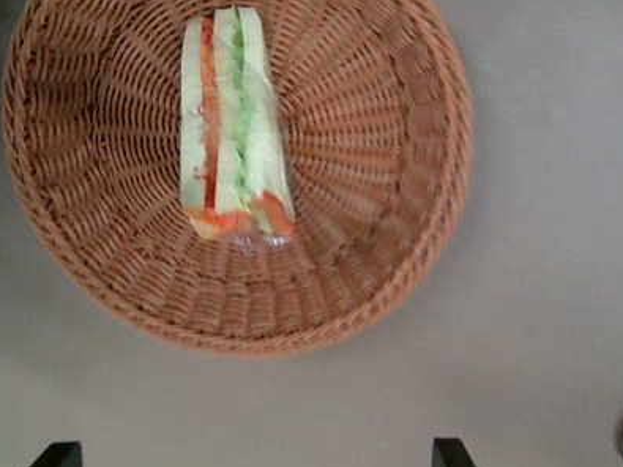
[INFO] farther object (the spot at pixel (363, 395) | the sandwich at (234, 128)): The spot at pixel (363, 395)
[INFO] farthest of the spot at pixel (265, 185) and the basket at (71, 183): The basket at (71, 183)
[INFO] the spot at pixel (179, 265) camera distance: 42.6 cm
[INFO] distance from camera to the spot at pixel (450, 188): 37.8 cm
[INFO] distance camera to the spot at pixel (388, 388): 47.6 cm
